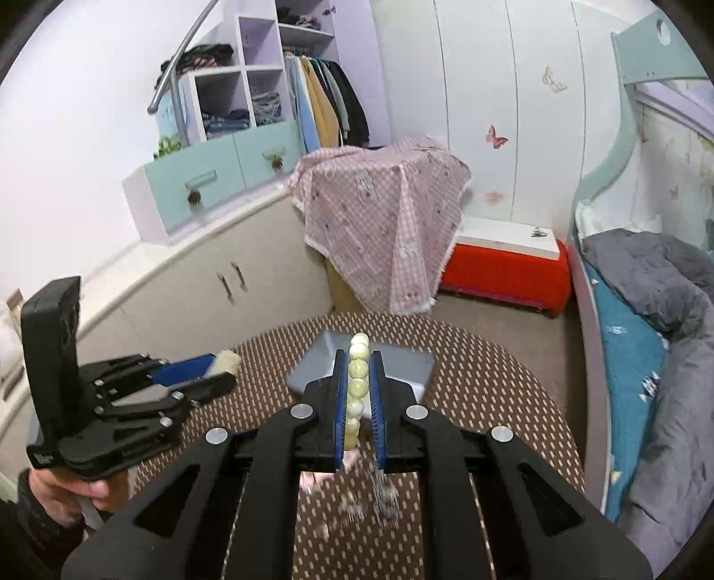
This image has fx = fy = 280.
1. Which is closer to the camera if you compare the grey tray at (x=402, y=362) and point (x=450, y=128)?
The grey tray at (x=402, y=362) is nearer the lens.
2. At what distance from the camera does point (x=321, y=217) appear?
Its depth is about 113.3 cm.
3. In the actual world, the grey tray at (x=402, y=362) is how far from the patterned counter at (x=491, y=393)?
Around 13.0 cm.
